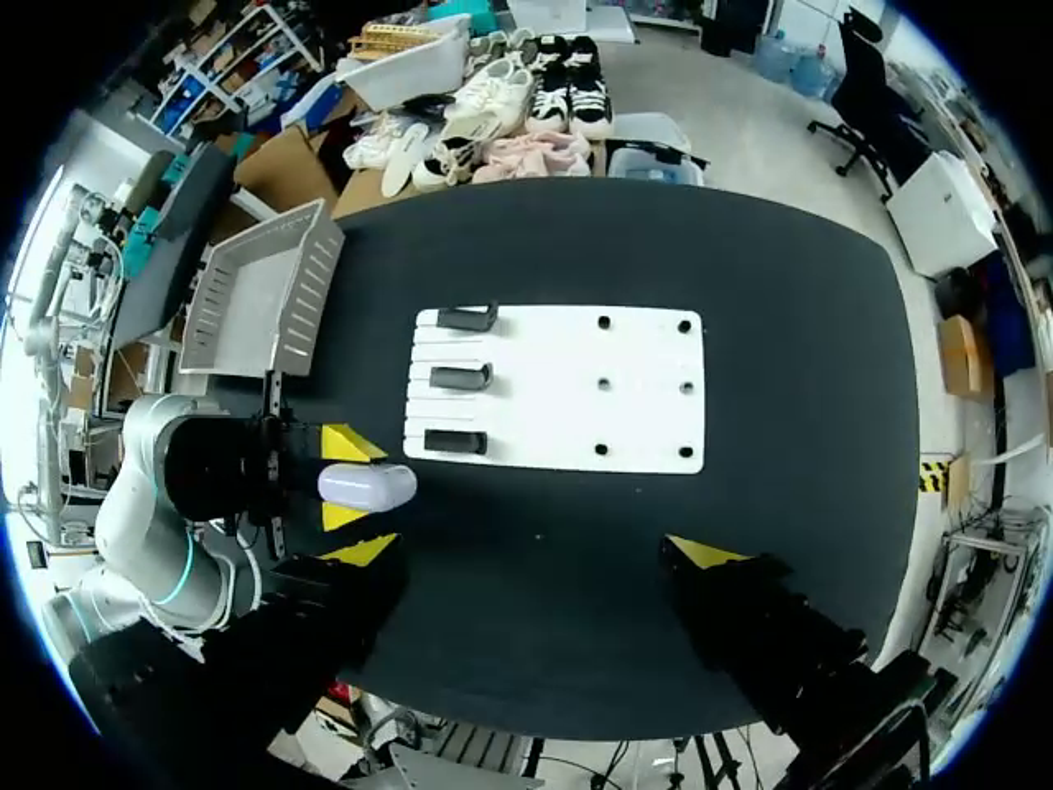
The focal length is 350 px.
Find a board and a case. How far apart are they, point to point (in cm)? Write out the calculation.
Board: pixel (568, 413), depth ≈ 32.4 cm
Case: pixel (371, 484), depth ≈ 15.9 cm
Gap in the image plane ≈ 12.0 cm
Depth gap = 32.4 − 15.9 = 16.5 cm
Straight-line distance = √(gap in the image plane² + depth gap²) = √(12.0² + 16.5²) = 20.4 cm
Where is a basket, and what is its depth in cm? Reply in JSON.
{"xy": [249, 297], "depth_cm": 44.1}
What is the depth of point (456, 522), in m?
0.34
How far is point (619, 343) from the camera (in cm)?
32.3
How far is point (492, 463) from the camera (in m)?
0.33
